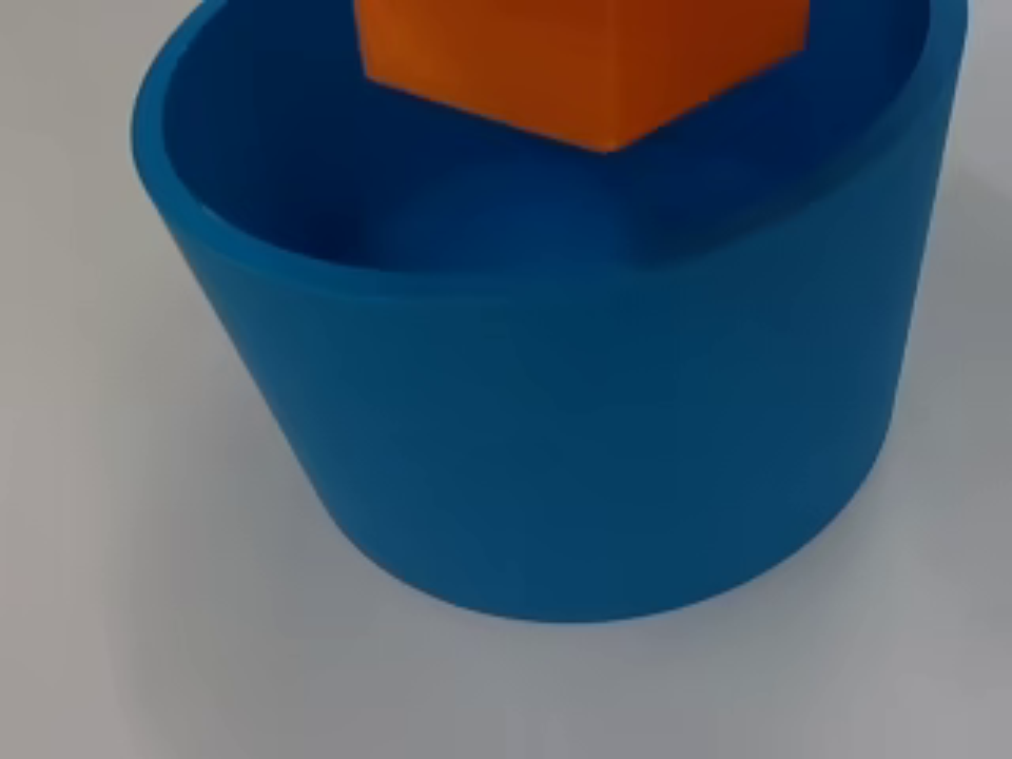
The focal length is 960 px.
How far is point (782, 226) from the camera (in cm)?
14.9
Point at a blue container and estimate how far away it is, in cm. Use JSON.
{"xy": [586, 428], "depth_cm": 17.1}
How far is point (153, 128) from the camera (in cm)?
19.1
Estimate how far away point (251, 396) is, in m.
0.288
